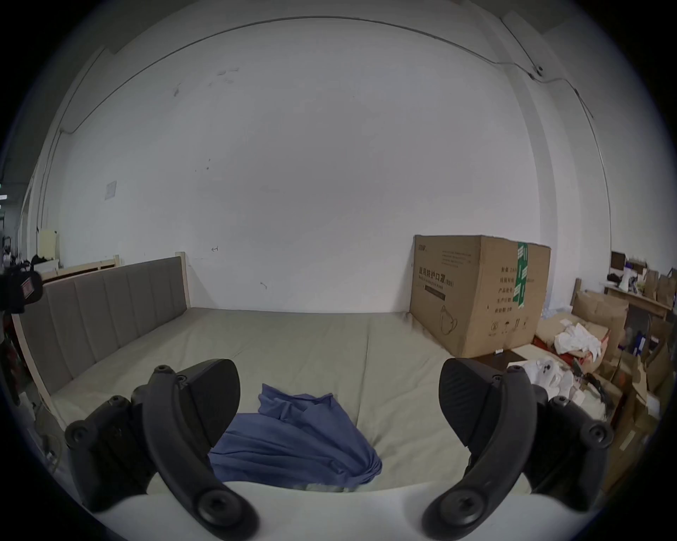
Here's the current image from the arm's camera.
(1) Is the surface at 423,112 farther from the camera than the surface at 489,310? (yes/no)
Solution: Yes.
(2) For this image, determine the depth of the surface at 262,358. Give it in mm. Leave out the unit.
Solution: 678
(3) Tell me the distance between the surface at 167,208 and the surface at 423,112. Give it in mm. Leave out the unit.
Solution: 1915
